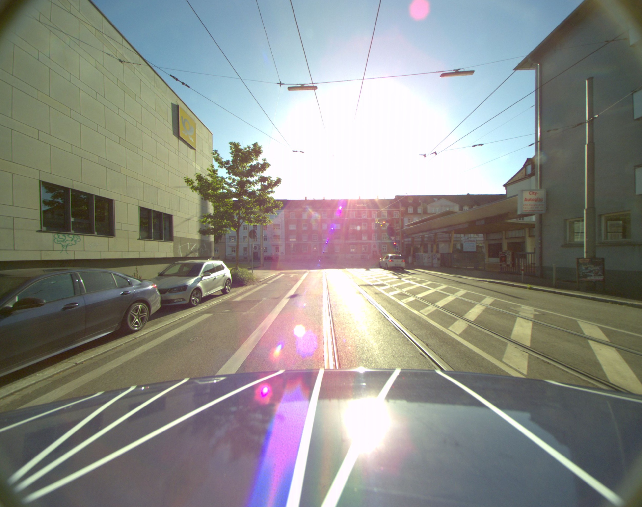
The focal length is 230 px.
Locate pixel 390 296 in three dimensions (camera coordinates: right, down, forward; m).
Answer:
(2.57, 1.53, 8.43)

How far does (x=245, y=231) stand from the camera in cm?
6816

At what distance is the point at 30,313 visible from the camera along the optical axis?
9.98 ft

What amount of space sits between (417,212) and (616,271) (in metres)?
62.8

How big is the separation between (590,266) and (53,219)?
1940 centimetres

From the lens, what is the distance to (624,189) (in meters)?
9.04

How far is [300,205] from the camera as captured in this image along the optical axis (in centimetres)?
7089

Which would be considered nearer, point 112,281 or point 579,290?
point 112,281

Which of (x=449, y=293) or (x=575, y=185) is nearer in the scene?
(x=449, y=293)

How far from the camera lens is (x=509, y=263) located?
583 inches

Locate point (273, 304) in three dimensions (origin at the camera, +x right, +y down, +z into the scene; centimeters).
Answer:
(-170, 168, 789)

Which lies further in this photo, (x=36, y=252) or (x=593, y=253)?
(x=593, y=253)

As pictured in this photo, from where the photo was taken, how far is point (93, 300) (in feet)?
13.2

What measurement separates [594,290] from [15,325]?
50.1 ft

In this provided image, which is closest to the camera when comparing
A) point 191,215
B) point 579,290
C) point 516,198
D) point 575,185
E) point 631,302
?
point 631,302

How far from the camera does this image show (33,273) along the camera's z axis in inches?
286

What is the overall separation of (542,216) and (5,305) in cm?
1904

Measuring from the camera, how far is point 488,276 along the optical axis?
15.0 m

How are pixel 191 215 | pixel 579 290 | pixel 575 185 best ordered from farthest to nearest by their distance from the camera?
1. pixel 191 215
2. pixel 575 185
3. pixel 579 290

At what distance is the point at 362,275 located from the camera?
1622cm

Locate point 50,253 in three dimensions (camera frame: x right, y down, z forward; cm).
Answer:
(-916, -7, 760)

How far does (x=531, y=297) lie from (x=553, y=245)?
5722 millimetres

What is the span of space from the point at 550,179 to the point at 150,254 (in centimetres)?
2164
